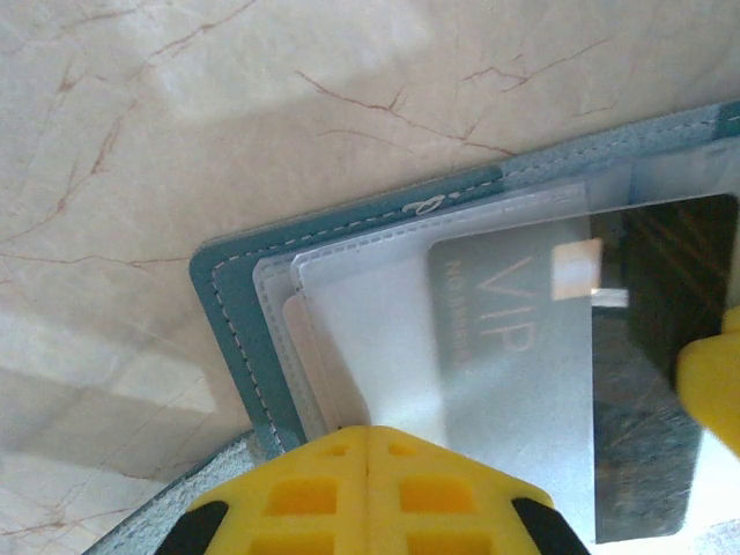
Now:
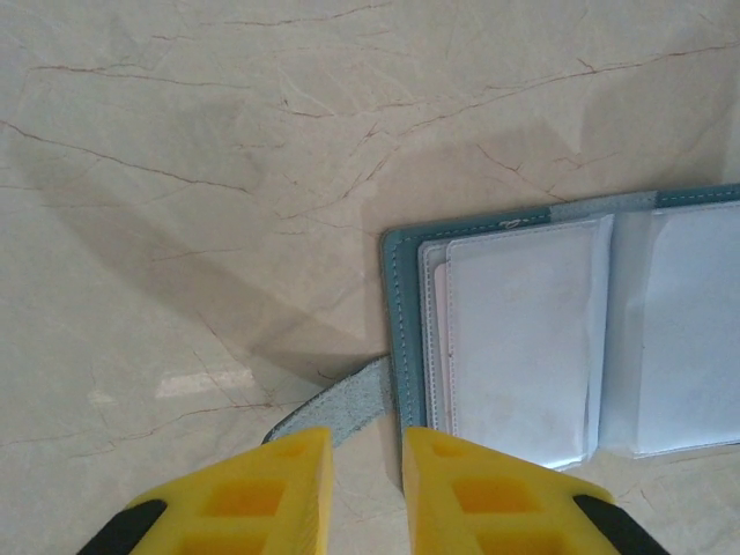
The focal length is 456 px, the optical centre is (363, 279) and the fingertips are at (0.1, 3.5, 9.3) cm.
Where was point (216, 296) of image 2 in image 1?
out of view
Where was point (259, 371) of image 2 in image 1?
[22, 485]
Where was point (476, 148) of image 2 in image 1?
[298, 79]
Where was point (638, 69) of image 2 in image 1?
out of view
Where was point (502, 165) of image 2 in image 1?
[359, 104]
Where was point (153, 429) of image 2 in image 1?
out of view
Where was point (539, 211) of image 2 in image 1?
[479, 174]
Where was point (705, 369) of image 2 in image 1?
out of view
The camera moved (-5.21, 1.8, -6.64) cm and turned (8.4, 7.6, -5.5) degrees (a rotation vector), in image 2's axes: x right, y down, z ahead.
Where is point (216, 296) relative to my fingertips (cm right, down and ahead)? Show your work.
Same point in image 1: out of view, so can't triangulate
Depth by eye: about 13.1 cm
Right of the camera = (x - centre x) * depth / focal length = (216 - 363) * 13.1 / 456 = -4.2 cm
Down from the camera = (y - centre y) * depth / focal length = (296 - 279) * 13.1 / 456 = 0.5 cm
Offset = (right, down, depth) - fingertips = (-4.2, 0.5, 13.1) - (0.1, 3.5, 9.3) = (-4.3, -3.0, 3.8) cm
Between the fingers? no
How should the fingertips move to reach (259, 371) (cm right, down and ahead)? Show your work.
Same point in image 1: (22, 485)
Lens distortion: small
Without the rotation = (22, 485) rotated by (-8.4, -7.6, 5.5) degrees = (-147, 561)
Parallax in x = -147 - 259 = -406 px
Pixels from centre = -147 - 363 = -510 px
Depth = (focal length * move right - pixels from centre * move ahead) / parallax = (456 * (-5.21) - (-510) * (-6.64)) / (-406) = (-2375.76 - 3386.4) / (-406) = -5762.16 / (-406) = 14.2 cm
Right of the camera = (x - centre x) * depth / focal length = (259 - 363) * 14.2 / 456 = -3.2 cm
Down from the camera = (y - centre y) * depth / focal length = (371 - 279) * 14.2 / 456 = 2.9 cm
Offset = (right, down, depth) - fingertips = (-3.2, 2.9, 14.2) - (0.1, 3.5, 9.3) = (-3.3, -0.6, 4.9) cm
Between the fingers? no
